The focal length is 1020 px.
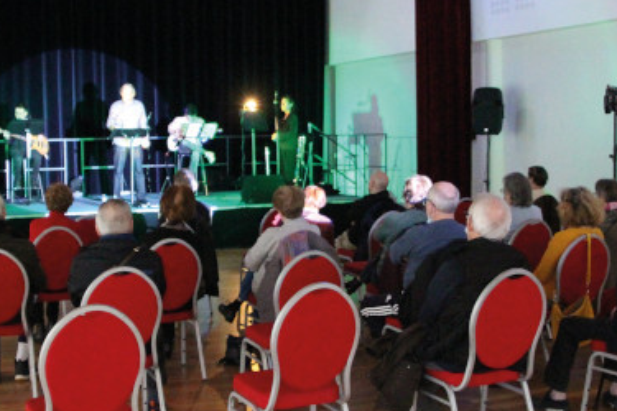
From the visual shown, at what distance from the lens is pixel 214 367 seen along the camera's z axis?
6294mm

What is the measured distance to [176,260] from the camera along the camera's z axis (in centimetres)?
560

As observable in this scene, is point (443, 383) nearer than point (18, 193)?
Yes

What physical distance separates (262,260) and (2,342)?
8.55 ft

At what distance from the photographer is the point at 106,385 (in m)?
3.60

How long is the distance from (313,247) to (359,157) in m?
10.7

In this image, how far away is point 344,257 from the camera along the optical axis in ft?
25.0

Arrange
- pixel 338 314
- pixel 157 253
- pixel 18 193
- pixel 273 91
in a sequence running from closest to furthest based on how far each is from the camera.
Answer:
pixel 338 314 → pixel 157 253 → pixel 18 193 → pixel 273 91

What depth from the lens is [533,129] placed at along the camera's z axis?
1233cm

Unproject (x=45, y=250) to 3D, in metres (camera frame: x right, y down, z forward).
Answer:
(-1.63, 0.28, 6.26)

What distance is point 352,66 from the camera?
16482 millimetres

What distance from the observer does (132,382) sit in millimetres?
3659

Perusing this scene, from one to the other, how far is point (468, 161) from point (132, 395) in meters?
9.97

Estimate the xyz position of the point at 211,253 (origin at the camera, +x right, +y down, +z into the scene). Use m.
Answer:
(-0.56, 0.28, 5.86)

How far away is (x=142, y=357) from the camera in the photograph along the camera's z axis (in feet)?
12.0

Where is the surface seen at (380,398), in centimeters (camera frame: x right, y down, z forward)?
(33, 88, 467)

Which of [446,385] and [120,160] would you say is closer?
[446,385]

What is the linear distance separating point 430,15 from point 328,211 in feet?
9.24

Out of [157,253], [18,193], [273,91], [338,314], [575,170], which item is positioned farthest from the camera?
[273,91]

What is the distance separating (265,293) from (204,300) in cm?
164

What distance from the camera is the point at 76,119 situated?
616 inches

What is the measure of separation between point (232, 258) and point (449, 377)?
7.12 m

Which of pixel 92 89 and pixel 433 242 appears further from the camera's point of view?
pixel 92 89
